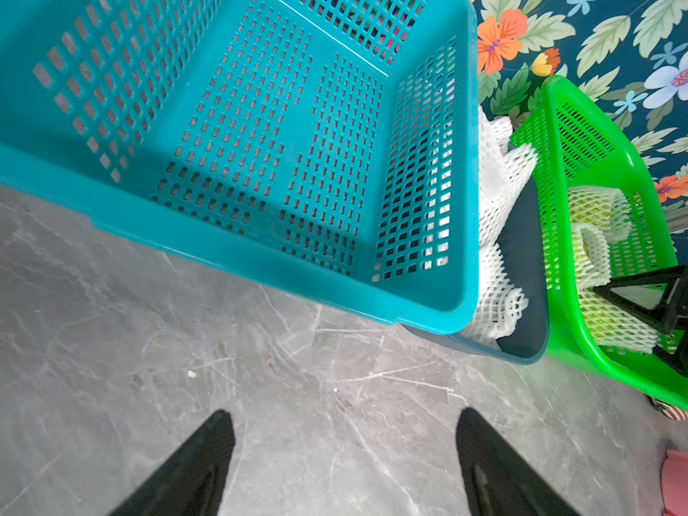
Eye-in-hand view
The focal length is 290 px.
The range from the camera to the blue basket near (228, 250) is 5 inches.
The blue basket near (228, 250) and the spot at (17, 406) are 6 inches apart.
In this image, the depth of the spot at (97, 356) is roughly 7 inches.
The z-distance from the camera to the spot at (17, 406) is 6 inches.
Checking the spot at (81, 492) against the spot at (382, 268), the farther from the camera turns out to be the spot at (382, 268).
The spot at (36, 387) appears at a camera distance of 6 inches.
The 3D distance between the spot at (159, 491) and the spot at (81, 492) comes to 6 inches.
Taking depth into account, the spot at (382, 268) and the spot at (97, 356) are 8 inches apart.
